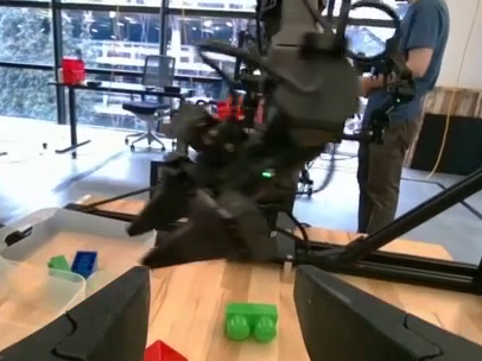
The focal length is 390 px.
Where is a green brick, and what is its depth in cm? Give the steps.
Pixel: (251, 316)
Edges: (226, 320), (276, 323)
Apparent size = sqrt((276 - 226)^2 + (323 - 320)^2) = 50 px
Actual size ≈ 5.9 cm
Distance = focal length * actual size / apparent size = 390 * 5.9 / 50 = 46.0 cm
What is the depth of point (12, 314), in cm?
47.5
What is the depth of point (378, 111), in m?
1.779
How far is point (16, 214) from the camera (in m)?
2.846
